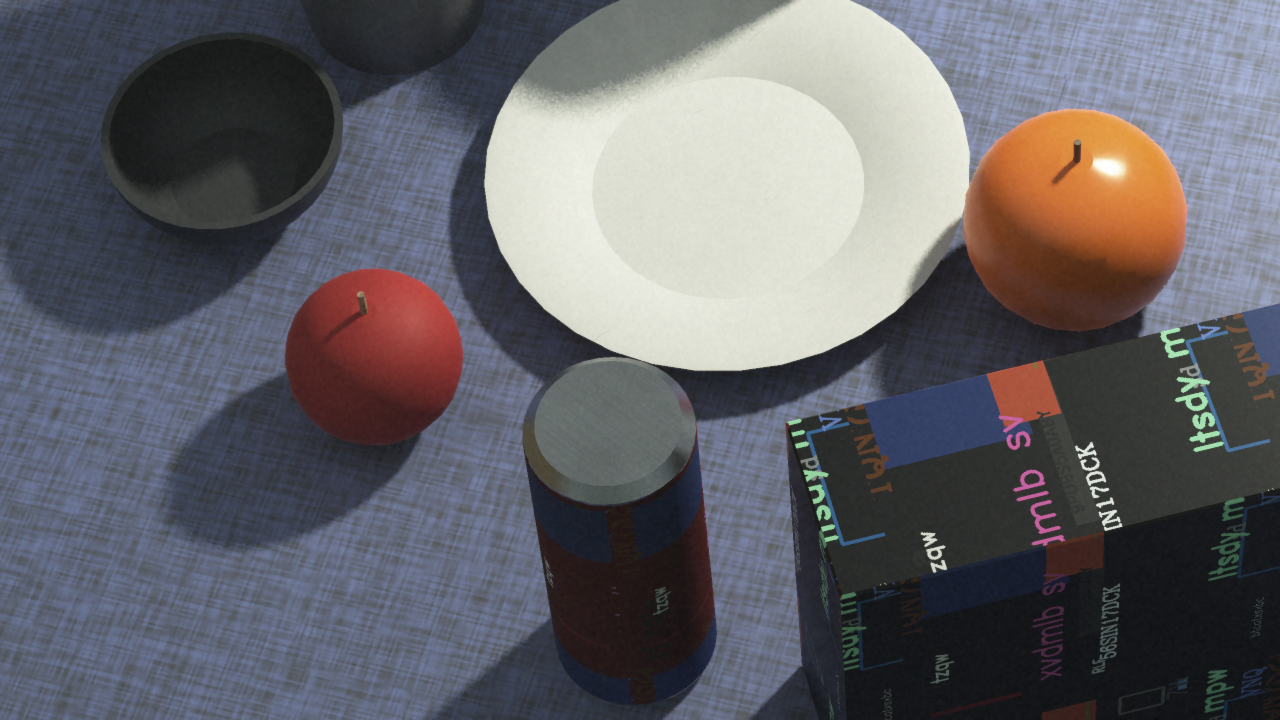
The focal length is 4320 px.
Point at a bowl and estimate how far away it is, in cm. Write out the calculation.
Pixel: (223, 137)
Endpoints: (100, 138), (341, 138)
Size in pixels = 341 - 100 = 241 px
True size ≈ 8.5 cm
Distance = focal length × true size / size in pixels = 4320 × 8.5 / 241 = 152.4 cm
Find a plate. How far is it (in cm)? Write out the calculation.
Pixel: (726, 178)
Endpoints: (484, 185), (968, 185)
Size in pixels = 968 - 484 = 484 px
True size ≈ 16.8 cm
Distance = focal length × true size / size in pixels = 4320 × 16.8 / 484 = 150.0 cm
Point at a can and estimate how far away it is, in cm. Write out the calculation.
Pixel: (622, 529)
Endpoints: (539, 539), (705, 523)
Size in pixels = √((705 - 539)² + (539 - 523)²) = 167 px
True size ≈ 5.2 cm
Distance = focal length × true size / size in pixels = 4320 × 5.2 / 167 = 134.5 cm
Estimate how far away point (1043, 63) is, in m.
1.54
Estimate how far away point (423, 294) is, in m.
1.44
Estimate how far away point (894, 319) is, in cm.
148.3
